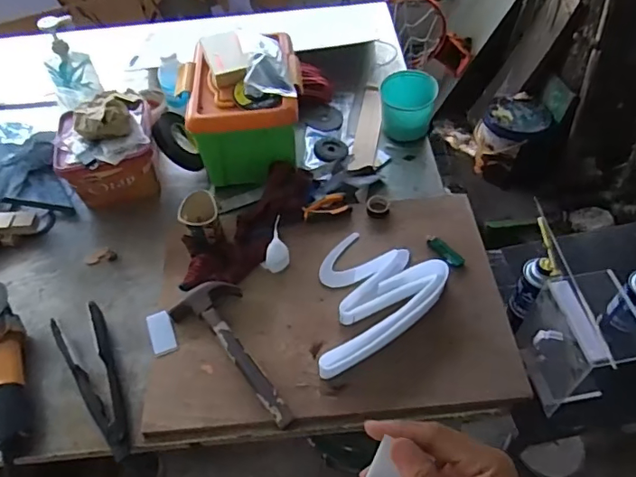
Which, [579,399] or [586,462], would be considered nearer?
[579,399]

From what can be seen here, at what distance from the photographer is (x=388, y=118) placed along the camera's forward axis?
114.3cm

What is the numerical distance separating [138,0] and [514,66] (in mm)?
1469

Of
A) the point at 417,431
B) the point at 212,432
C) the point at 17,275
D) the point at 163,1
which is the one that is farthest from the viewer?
the point at 163,1

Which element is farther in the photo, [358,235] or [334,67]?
[334,67]

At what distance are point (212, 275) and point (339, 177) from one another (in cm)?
33.2

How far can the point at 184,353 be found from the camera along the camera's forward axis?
2.810 ft

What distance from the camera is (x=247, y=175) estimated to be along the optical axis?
1056 millimetres

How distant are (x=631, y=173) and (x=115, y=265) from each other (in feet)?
5.69

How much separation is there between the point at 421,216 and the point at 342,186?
0.17 metres

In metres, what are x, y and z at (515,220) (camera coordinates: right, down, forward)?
(0.665, -0.059, 1.756)

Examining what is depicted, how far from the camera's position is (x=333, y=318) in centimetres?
88.4

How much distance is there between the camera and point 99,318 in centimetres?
88.2

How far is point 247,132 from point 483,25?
1303 millimetres

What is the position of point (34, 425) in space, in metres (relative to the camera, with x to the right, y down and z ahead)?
(-0.461, 0.305, 0.848)

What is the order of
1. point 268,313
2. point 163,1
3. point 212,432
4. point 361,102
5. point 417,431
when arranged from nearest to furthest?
1. point 417,431
2. point 212,432
3. point 268,313
4. point 361,102
5. point 163,1

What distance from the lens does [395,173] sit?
1114 millimetres

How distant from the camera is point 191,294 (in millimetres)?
884

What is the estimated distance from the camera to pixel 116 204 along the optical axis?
1075 millimetres

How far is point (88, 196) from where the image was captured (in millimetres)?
1060

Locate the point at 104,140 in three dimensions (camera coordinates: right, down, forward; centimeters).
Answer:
(-41.7, -19.1, 101.8)

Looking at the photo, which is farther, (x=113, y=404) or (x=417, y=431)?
(x=113, y=404)

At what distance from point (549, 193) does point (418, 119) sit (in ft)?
2.95
